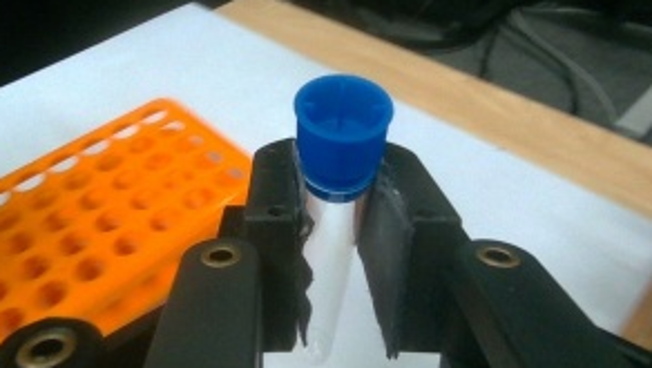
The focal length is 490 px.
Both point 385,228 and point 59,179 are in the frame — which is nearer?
point 385,228

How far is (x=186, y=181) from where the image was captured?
0.289m

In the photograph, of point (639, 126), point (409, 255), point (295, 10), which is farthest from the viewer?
point (639, 126)

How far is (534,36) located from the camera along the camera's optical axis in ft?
5.468

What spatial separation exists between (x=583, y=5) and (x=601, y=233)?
1.774 m

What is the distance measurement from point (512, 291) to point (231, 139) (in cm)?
33.9

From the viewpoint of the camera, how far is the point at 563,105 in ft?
4.625

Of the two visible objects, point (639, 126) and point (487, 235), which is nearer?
point (487, 235)

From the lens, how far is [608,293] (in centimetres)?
28.4

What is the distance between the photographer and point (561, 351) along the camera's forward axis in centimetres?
5.4

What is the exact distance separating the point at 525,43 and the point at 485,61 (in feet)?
0.621

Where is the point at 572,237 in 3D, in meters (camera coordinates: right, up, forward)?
(0.149, -0.032, 0.311)

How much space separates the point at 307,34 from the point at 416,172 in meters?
0.481

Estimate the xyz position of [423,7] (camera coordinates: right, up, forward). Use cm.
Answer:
(29.5, 54.2, 148.7)

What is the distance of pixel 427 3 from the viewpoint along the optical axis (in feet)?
4.839

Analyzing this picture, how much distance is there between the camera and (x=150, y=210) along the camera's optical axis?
10.54 inches

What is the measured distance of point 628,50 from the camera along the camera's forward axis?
1.593 metres
